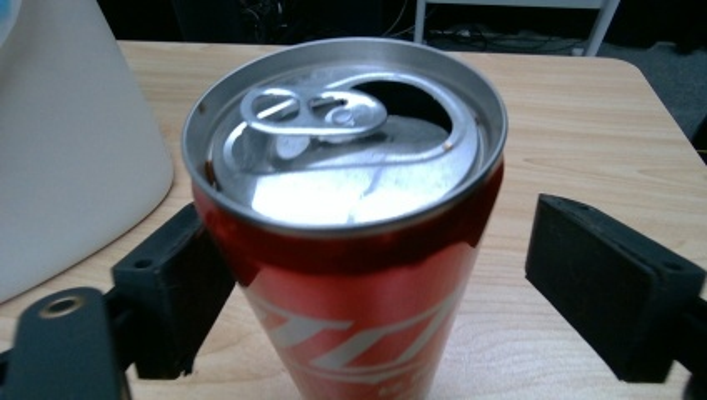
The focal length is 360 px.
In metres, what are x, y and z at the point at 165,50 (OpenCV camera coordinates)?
(-0.222, -0.177, 0.427)

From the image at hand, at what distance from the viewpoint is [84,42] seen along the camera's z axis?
0.591 ft

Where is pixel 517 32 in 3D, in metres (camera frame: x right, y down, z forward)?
(0.817, -0.829, 1.785)

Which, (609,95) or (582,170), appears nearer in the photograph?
(582,170)

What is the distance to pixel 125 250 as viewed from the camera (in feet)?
0.769

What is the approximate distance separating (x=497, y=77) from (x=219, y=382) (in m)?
0.337

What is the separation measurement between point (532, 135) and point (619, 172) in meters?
0.064

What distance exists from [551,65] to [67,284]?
17.19 inches

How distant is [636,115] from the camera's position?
0.973ft

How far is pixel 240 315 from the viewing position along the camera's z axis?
19.4cm

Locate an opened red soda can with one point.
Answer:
[350, 250]

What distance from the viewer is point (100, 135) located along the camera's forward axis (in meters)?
0.205

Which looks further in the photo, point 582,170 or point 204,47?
point 204,47

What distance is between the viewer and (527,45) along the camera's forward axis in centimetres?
171.8

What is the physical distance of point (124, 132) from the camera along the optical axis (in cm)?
21.8

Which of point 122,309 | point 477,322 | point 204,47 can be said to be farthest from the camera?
point 204,47

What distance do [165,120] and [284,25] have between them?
151.9 centimetres

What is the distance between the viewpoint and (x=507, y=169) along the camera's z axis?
261 millimetres
